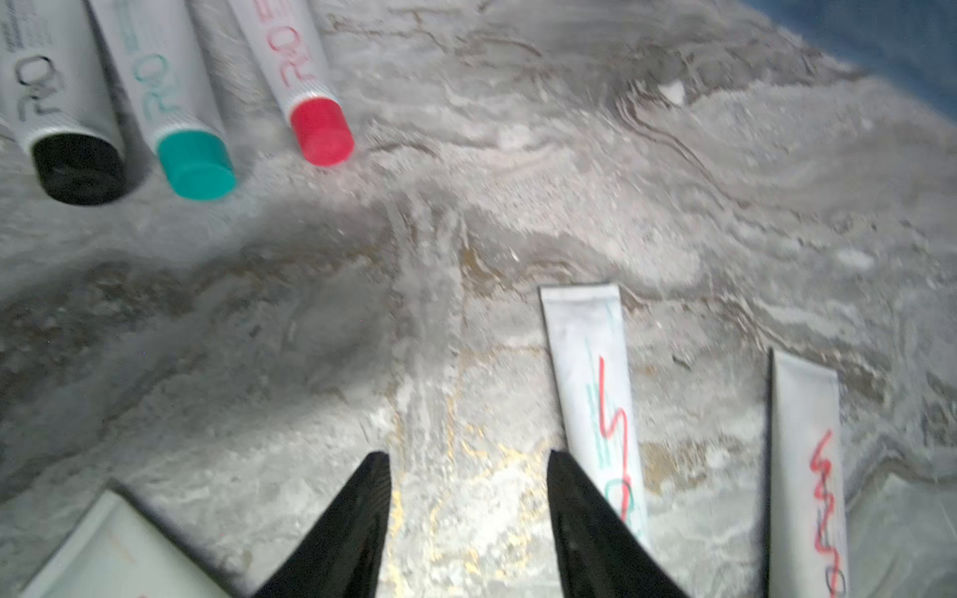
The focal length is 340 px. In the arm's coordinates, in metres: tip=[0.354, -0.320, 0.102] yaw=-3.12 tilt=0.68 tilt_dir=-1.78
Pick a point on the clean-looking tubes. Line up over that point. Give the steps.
Clean-looking tubes: at (165, 78)
Spot straight below the gripper: (444, 421)
Gap right in the image ≈ -0.139 m
Gap up in the image ≈ 0.156 m
Image right, in the arm's axes = (cos(yaw), sin(yaw)) = (cos(-3.12), sin(-3.12)) = (-1.000, -0.022)
Image up, in the arm's axes = (-sin(yaw), cos(yaw)) = (0.022, -1.000)
Move = gap right × image right + gap up × image up = -0.139 × (-1.000, -0.022) + 0.156 × (0.022, -1.000) = (0.142, -0.153) m
New position = tip + move = (0.354, -0.320) + (0.142, -0.153) = (0.496, -0.473) m
Length of the move = √(0.142² + (-0.153)²) = 0.209 m
Lined up before the move (within 0.02 m)? 0.209 ≥ 0.02, so no
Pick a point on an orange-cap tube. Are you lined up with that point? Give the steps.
Orange-cap tube: at (115, 549)
Spot straight below the gripper: (444, 421)
Gap right in the image ≈ -0.150 m
Gap up in the image ≈ -0.049 m
Image right, in the arm's axes = (cos(yaw), sin(yaw)) = (cos(-3.12), sin(-3.12)) = (-1.000, -0.022)
Image up, in the arm's axes = (-sin(yaw), cos(yaw)) = (0.022, -1.000)
Move = gap right × image right + gap up × image up = -0.150 × (-1.000, -0.022) + (-0.049) × (0.022, -1.000) = (0.149, 0.052) m
New position = tip + move = (0.354, -0.320) + (0.149, 0.052) = (0.503, -0.268) m
Length of the move = √(0.149² + 0.052²) = 0.158 m
Lined up (within 0.02 m)? 0.158 ≥ 0.02, so no
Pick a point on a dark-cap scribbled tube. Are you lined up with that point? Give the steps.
Dark-cap scribbled tube: at (806, 414)
Spot straight below the gripper: (444, 421)
Gap right in the image ≈ 0.226 m
Gap up in the image ≈ -0.002 m
Image right, in the arm's axes = (cos(yaw), sin(yaw)) = (cos(-3.12), sin(-3.12)) = (-1.000, -0.022)
Image up, in the arm's axes = (-sin(yaw), cos(yaw)) = (0.022, -1.000)
Move = gap right × image right + gap up × image up = 0.226 × (-1.000, -0.022) + (-0.002) × (0.022, -1.000) = (-0.226, -0.003) m
New position = tip + move = (0.354, -0.320) + (-0.226, -0.003) = (0.128, -0.323) m
Length of the move = √((-0.226)² + (-0.003)²) = 0.226 m
Lined up (within 0.02 m)? 0.226 ≥ 0.02, so no
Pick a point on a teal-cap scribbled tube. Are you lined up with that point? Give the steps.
Teal-cap scribbled tube: at (590, 393)
Spot straight below the gripper: (444, 421)
Gap right in the image ≈ 0.078 m
Gap up in the image ≈ 0.013 m
Image right, in the arm's axes = (cos(yaw), sin(yaw)) = (cos(-3.12), sin(-3.12)) = (-1.000, -0.022)
Image up, in the arm's axes = (-sin(yaw), cos(yaw)) = (0.022, -1.000)
Move = gap right × image right + gap up × image up = 0.078 × (-1.000, -0.022) + 0.013 × (0.022, -1.000) = (-0.078, -0.015) m
New position = tip + move = (0.354, -0.320) + (-0.078, -0.015) = (0.276, -0.335) m
Length of the move = √((-0.078)² + (-0.015)²) = 0.079 m
Lined up (within 0.02 m)? 0.079 ≥ 0.02, so no
